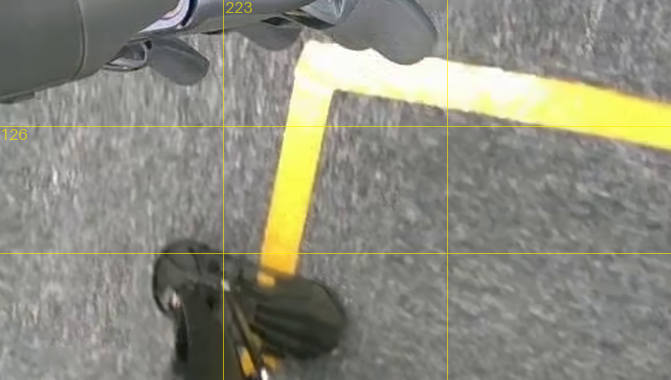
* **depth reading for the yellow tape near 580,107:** 204 millimetres
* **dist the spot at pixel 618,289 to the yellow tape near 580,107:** 62 millimetres
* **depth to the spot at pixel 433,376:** 227 millimetres
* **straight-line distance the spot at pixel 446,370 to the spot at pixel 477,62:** 110 millimetres
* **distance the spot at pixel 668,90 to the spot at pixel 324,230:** 120 millimetres
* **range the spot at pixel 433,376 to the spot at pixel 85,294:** 147 millimetres
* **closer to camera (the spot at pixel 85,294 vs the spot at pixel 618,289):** the spot at pixel 618,289
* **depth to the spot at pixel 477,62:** 207 millimetres
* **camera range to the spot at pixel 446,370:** 226 millimetres
